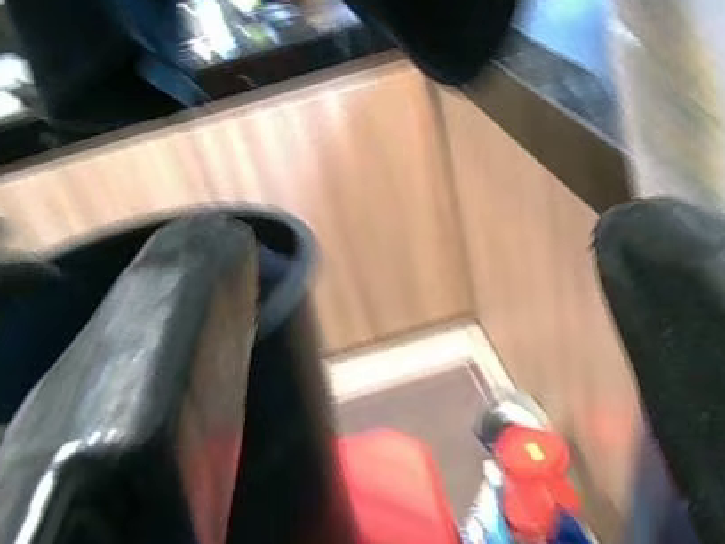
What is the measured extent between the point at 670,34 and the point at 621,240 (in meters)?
0.217

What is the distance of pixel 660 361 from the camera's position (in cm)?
8.1

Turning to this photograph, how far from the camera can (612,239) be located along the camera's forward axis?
0.305 feet

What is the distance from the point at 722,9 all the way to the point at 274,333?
11.15 inches

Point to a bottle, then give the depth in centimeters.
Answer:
[519,512], 97.8 centimeters

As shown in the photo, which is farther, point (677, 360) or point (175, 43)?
point (175, 43)

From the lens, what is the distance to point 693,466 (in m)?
0.074

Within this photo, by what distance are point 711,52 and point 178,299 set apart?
233mm

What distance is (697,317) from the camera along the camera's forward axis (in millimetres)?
72

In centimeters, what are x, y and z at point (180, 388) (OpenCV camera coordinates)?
(-1.6, 1.0, 6.2)

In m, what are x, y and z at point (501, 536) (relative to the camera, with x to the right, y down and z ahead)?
(0.195, 0.368, 0.993)

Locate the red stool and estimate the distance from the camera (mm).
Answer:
(393, 512), 645 mm

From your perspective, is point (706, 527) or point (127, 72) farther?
point (127, 72)

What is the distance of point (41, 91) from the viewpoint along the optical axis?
1.658 ft

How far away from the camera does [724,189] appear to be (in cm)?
26.0

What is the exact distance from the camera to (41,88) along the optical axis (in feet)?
1.657

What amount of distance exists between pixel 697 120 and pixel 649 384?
8.48 inches

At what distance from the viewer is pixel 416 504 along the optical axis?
656 millimetres
